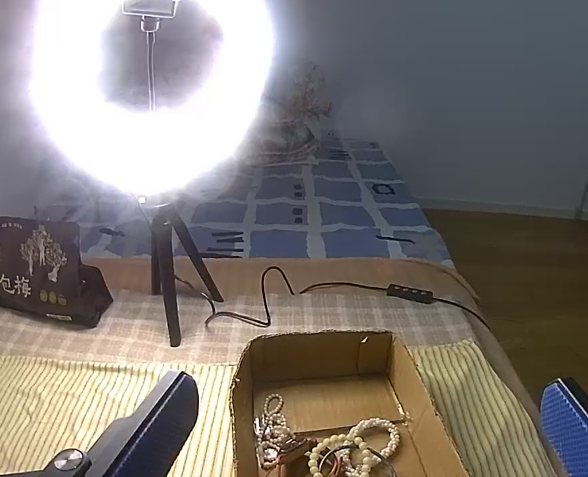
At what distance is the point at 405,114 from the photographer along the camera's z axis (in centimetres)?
167.8

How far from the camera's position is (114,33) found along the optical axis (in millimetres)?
400

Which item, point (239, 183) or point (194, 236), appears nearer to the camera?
point (194, 236)

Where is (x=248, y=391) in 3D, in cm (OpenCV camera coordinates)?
(-5.1, 15.8, 41.1)

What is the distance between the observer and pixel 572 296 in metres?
1.181

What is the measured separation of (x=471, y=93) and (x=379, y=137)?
45.8cm

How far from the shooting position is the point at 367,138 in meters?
1.716

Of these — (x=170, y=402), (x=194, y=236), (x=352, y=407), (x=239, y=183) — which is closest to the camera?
(x=170, y=402)

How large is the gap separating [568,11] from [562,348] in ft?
4.983

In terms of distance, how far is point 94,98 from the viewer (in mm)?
431

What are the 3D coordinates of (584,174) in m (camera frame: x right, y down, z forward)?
(1.456, -0.348, 1.720)

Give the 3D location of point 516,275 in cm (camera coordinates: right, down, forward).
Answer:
(78.7, 12.9, 132.2)

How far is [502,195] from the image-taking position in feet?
5.954

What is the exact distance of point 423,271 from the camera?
68.3cm

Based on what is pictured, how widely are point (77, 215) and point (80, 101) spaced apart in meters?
0.588

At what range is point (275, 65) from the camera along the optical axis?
1.148 metres

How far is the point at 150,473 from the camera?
0.083 m

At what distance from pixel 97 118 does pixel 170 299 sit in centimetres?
24.5

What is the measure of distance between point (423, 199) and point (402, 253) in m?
1.157

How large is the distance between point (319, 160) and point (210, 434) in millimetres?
1080

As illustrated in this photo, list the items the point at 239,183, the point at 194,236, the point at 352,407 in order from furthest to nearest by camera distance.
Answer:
the point at 239,183, the point at 194,236, the point at 352,407

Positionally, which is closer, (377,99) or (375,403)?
(375,403)

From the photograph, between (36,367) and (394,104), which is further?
(394,104)
